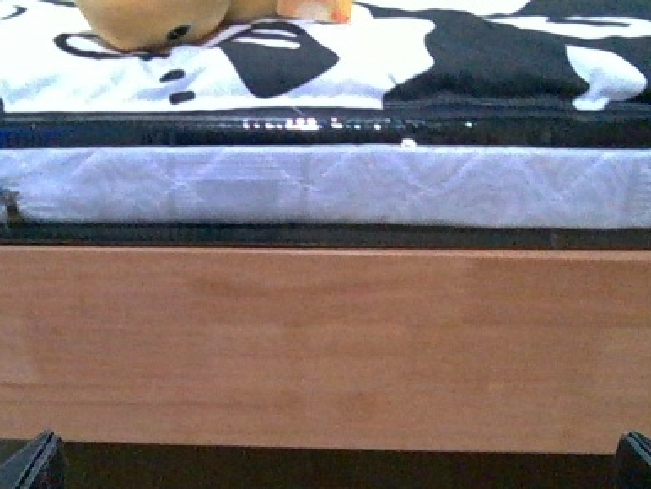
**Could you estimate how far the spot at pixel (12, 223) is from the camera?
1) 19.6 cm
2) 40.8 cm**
2

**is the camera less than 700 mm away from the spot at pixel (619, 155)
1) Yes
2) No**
1

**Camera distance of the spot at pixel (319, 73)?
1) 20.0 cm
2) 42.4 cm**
2

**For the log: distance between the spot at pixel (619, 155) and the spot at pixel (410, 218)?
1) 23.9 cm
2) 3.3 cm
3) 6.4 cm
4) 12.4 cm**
4

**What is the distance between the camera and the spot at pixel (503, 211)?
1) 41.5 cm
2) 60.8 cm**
1

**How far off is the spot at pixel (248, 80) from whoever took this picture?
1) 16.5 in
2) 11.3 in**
1

